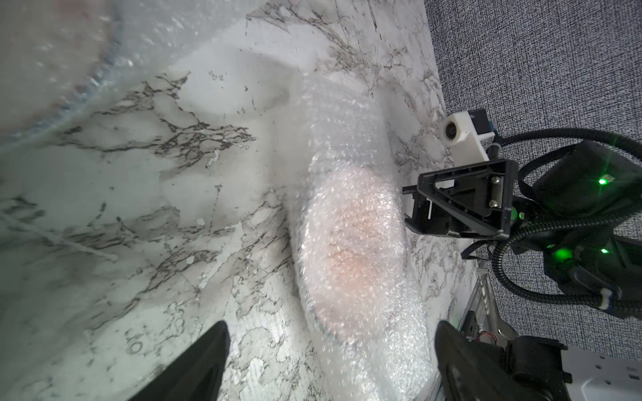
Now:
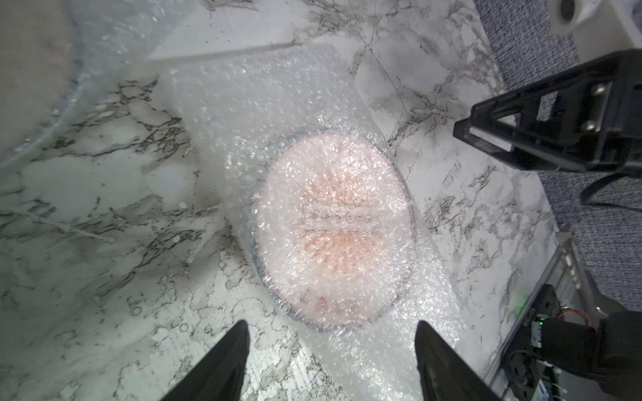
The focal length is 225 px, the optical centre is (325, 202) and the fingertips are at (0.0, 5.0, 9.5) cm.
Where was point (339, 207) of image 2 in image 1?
[359, 236]
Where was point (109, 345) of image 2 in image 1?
[95, 394]
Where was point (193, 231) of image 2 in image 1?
[209, 252]
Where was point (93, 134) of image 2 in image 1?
[106, 125]
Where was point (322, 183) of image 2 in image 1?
[349, 212]
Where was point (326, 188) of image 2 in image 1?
[352, 217]
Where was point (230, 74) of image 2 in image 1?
[260, 87]
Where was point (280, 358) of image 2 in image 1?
[281, 392]
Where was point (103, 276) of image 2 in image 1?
[98, 304]
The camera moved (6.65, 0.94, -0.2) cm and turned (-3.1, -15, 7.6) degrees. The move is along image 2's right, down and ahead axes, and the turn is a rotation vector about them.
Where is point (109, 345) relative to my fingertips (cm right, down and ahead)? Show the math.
Match in image 1: (95, 394)
Lens distortion: small
With the camera's turn undone = (95, 394) rotated by (3.1, 15, -7.6) degrees = (217, 362)
Parallax in x = 217 − 109 = 108 px
Pixels from centre = 217 − 325 = -108 px
Depth = (focal length × move right − pixels from centre × move ahead) ÷ parallax = (225 × 6.65 − (-108) × (-0.2)) ÷ 108 = (1496.25 − 21.6) ÷ 108 = 1474.65 ÷ 108 = 13.7 cm
Right of the camera ≈ -13.3 cm
Down from the camera ≈ 8.2 cm
Offset = (right, down, depth) − fingertips = (-13.3, 8.2, 13.7) − (0.0, 5.0, 9.5) = (-13.3, 3.2, 4.2) cm
Between the fingers? no
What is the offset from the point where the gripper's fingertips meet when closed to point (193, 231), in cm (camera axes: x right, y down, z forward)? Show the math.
Match in image 1: (209, 252)
Lens distortion: small
With the camera's turn undone = (209, 252) rotated by (3.1, 15, -7.6) degrees = (283, 245)
Parallax in x = 283 − 193 = 90 px
Pixels from centre = 283 − 325 = -42 px
Depth = (focal length × move right − pixels from centre × move ahead) ÷ parallax = (225 × 6.65 − (-42) × (-0.2)) ÷ 90 = (1496.25 − 8.4) ÷ 90 = 1487.85 ÷ 90 = 16.5 cm
Right of the camera ≈ -9.7 cm
Down from the camera ≈ 2.0 cm
Offset = (right, down, depth) − fingertips = (-9.7, 2.0, 16.5) − (0.0, 5.0, 9.5) = (-9.7, -3.0, 7.0) cm
Between the fingers? no
